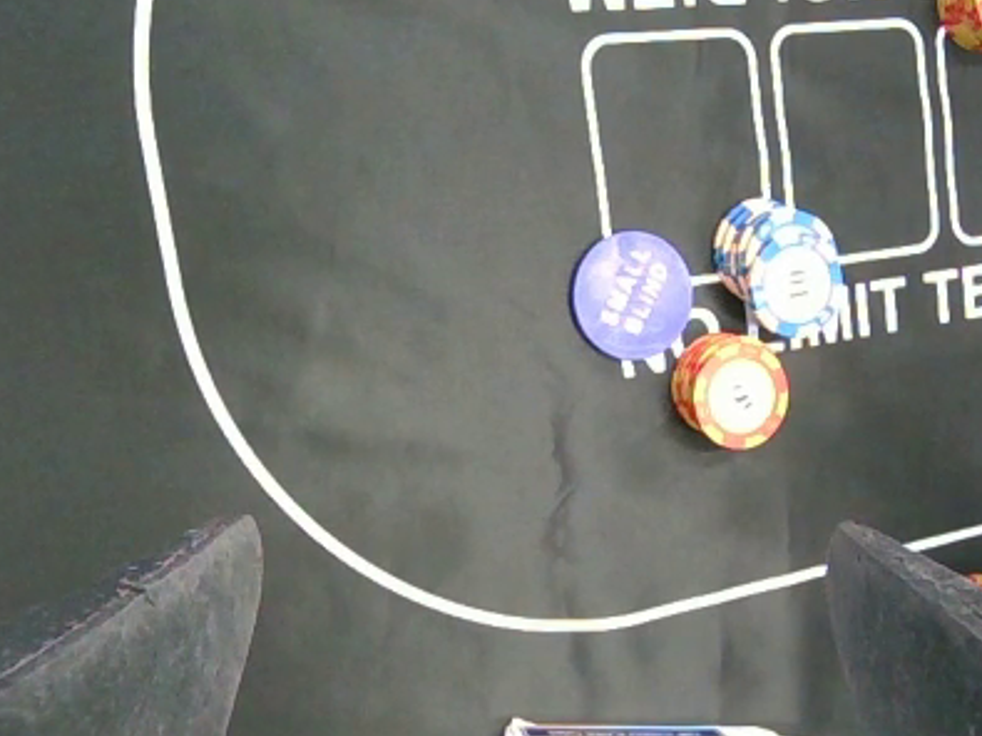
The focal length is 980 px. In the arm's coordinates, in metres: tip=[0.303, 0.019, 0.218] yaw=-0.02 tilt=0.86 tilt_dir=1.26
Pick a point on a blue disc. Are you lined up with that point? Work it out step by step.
Blue disc: pixel (630, 287)
Spot straight below the gripper: (358, 441)
Gap right in the image ≈ 0.099 m
Gap up in the image ≈ 0.057 m
Image right, in the arm's axes = (cos(yaw), sin(yaw)) = (cos(-0.02), sin(-0.02)) = (1.000, -0.020)
Image up, in the arm's axes = (-sin(yaw), cos(yaw)) = (0.020, 1.000)
Move = gap right × image right + gap up × image up = 0.099 × (1.000, -0.020) + 0.057 × (0.020, 1.000) = (0.100, 0.055) m
New position = tip + move = (0.303, 0.019) + (0.100, 0.055) = (0.403, 0.074) m
Distance to move = √(0.100² + 0.055²) = 0.114 m
Lined up (within 0.02 m)? 0.114 ≥ 0.02, so no
